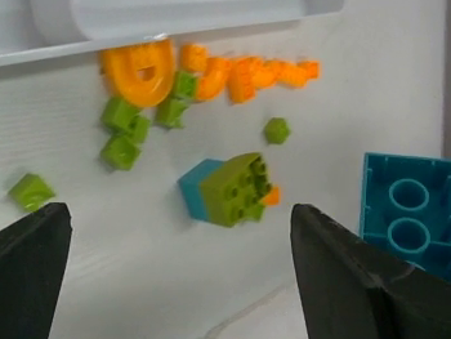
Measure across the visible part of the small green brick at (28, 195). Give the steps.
True size ≈ 1.7 cm
Edges: (19, 205), (43, 181)
Apparent size = √((43 − 19)² + (205 − 181)²) = 34 px
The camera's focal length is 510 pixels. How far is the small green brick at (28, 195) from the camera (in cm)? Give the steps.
Distance = focal length × true size ÷ apparent size = 510 × 1.7 ÷ 34 = 25.5 cm
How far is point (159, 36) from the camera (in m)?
0.262
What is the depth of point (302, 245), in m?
0.139
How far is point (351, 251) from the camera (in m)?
0.102
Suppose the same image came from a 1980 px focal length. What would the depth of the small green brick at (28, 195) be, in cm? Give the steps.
Distance = focal length × true size ÷ apparent size = 1980 × 1.7 ÷ 34 = 99.0 cm
